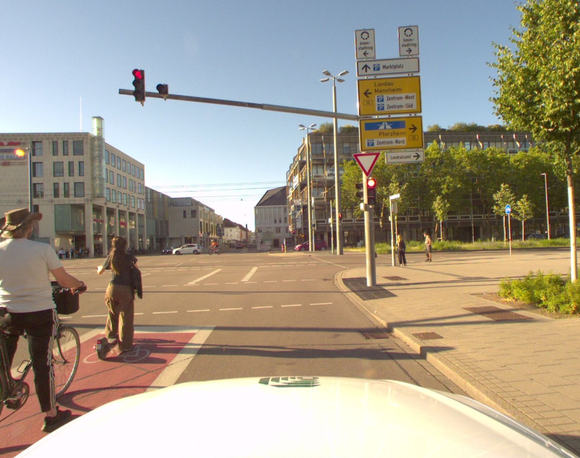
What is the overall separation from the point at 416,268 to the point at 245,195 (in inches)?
824

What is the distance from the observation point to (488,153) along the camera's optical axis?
59929 millimetres

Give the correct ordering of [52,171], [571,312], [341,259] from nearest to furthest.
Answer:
[571,312] → [341,259] → [52,171]

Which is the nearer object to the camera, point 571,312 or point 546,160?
point 571,312

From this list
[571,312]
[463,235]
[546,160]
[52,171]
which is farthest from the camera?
[463,235]

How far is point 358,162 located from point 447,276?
205 inches

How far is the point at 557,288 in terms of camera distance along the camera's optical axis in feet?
22.0

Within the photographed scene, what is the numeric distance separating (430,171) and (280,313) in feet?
189

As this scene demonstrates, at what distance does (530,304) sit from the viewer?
713cm

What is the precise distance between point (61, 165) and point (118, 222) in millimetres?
14969

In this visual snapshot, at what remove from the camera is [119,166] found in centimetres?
7411

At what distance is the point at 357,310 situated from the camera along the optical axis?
25.3 feet

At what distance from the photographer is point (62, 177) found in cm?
6084

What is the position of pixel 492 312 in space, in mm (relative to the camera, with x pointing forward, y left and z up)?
(6617, -3647, -1496)

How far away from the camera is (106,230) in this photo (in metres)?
66.8

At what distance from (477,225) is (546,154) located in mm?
70440

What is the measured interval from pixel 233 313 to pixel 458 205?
55.3 m

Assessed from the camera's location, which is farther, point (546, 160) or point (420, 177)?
point (420, 177)

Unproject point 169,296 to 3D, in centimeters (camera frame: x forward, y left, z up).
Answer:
(988, 328, -183)

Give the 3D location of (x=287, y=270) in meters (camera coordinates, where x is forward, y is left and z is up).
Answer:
(17.51, 0.11, -1.99)

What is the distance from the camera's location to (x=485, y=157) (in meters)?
57.7

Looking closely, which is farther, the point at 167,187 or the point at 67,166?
the point at 67,166

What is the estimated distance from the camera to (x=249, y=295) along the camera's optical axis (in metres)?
9.94
